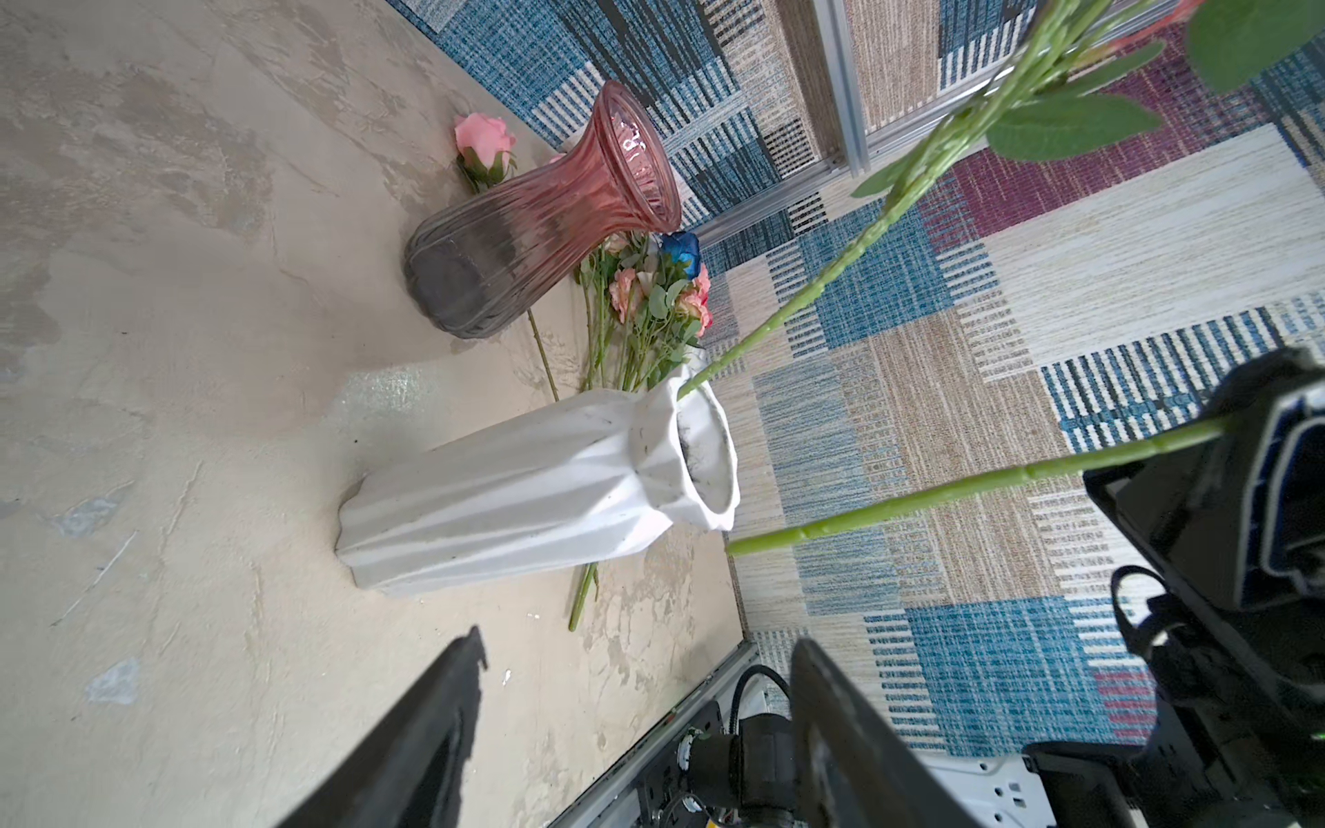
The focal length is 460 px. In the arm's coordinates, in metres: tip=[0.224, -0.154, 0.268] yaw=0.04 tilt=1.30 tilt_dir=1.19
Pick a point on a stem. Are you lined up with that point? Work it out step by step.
Stem: pixel (1180, 438)
Spot straight below the gripper: (164, 714)
Error right in the image ≈ 0.128 m
Error up in the image ≈ 0.066 m
Image right, in the arm's axes = (cos(yaw), sin(yaw)) = (cos(0.04), sin(0.04)) = (0.999, 0.040)
Image up, in the arm's axes = (-sin(yaw), cos(yaw)) = (-0.040, 0.999)
Move = error right * image right + error up * image up = 0.128 * (0.999, 0.040) + 0.066 * (-0.040, 0.999) = (0.125, 0.071) m
Target = tip + move = (0.224, -0.154) + (0.125, 0.071) = (0.349, -0.083) m
Length of the move = sqrt(0.125^2 + 0.071^2) = 0.144 m
Lined up (within 0.02 m)? 0.144 >= 0.02, so no
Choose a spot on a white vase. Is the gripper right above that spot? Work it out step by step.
White vase: pixel (559, 490)
Spot straight below the gripper: (164, 714)
Error right in the image ≈ 0.052 m
Error up in the image ≈ 0.076 m
Image right, in the arm's axes = (cos(yaw), sin(yaw)) = (cos(0.04), sin(0.04)) = (0.999, 0.040)
Image up, in the arm's axes = (-sin(yaw), cos(yaw)) = (-0.040, 0.999)
Move = error right * image right + error up * image up = 0.052 * (0.999, 0.040) + 0.076 * (-0.040, 0.999) = (0.049, 0.078) m
Target = tip + move = (0.224, -0.154) + (0.049, 0.078) = (0.273, -0.076) m
Length of the move = sqrt(0.049^2 + 0.078^2) = 0.092 m
Lined up (within 0.02 m)? 0.092 >= 0.02, so no
